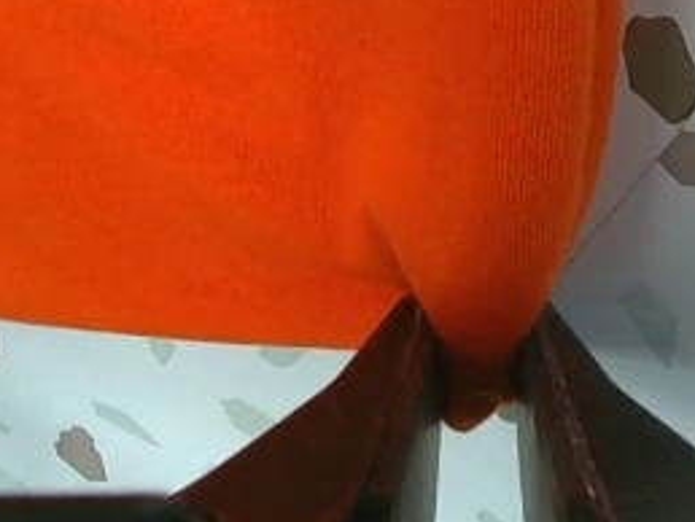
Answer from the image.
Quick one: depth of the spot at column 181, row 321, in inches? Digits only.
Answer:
6.6
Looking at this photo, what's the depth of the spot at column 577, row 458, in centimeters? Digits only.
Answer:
8.8
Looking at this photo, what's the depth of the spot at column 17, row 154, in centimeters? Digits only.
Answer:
15.6
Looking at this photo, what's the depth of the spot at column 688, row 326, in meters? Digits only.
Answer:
0.138
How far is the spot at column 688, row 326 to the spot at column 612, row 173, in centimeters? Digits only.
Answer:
2.7
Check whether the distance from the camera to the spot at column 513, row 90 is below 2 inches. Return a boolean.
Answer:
False
